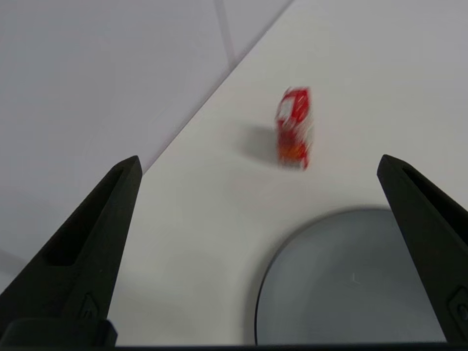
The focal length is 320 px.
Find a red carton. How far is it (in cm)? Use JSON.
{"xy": [295, 127], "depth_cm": 33.8}
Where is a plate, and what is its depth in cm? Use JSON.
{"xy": [347, 278], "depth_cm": 30.4}
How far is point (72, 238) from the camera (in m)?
0.082
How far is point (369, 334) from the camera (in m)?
0.276
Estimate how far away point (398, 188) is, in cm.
10.8
